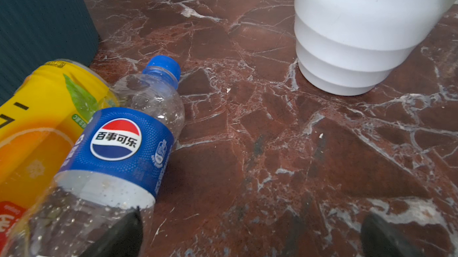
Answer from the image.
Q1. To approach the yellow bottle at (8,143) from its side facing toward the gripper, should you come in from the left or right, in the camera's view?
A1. right

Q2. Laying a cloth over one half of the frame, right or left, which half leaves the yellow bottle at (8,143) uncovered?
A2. right

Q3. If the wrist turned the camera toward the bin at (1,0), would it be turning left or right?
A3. left

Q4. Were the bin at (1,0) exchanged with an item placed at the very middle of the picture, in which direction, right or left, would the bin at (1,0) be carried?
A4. right

